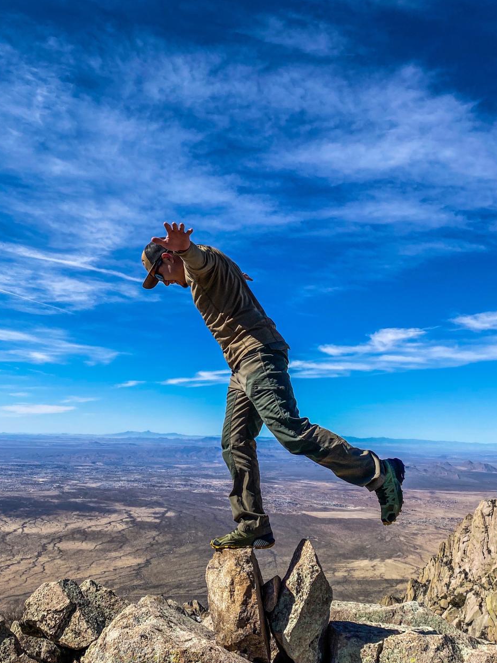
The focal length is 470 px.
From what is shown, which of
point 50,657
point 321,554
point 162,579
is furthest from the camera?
point 321,554

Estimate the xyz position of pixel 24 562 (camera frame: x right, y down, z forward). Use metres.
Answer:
(-20.15, 20.82, 40.38)

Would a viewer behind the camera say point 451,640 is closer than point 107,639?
No

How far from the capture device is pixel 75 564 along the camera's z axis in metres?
39.9

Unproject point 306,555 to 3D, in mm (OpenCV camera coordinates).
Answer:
(560, 2181, 4419)

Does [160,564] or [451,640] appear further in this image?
[160,564]

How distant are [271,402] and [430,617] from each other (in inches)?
120

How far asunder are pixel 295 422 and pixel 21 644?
4.46 m

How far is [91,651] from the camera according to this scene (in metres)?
2.97

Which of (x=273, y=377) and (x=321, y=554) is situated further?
(x=321, y=554)

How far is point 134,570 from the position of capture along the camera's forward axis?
38227 millimetres

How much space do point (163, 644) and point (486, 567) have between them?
14.9 m

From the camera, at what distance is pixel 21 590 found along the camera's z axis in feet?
103

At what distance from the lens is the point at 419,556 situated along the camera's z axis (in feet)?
155

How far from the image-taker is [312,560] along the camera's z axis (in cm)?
432

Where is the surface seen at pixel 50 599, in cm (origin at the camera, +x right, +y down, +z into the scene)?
(-238, 322, 536)

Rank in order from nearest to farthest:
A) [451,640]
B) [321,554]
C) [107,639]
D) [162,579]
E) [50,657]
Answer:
[107,639] < [451,640] < [50,657] < [162,579] < [321,554]

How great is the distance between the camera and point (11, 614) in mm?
15756

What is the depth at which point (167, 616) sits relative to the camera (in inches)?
134

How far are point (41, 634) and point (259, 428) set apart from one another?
373 centimetres

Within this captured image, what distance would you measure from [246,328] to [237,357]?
0.92 ft

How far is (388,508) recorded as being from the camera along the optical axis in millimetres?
4081

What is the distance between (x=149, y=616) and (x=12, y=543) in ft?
180
